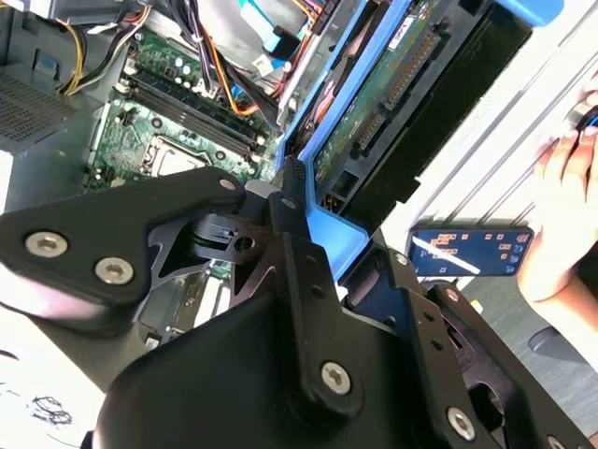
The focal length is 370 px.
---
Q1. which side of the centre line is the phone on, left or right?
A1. Right

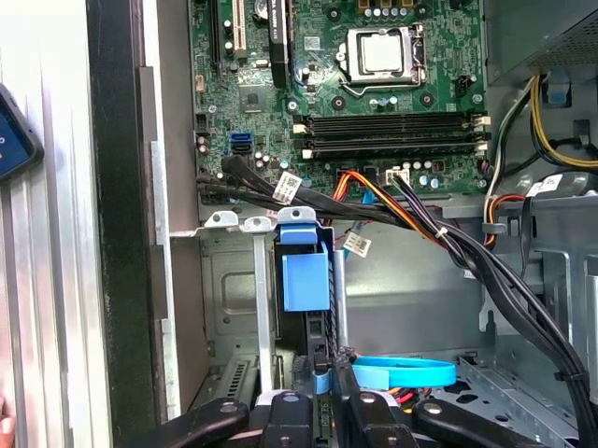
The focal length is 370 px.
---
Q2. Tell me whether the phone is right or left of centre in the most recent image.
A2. Left

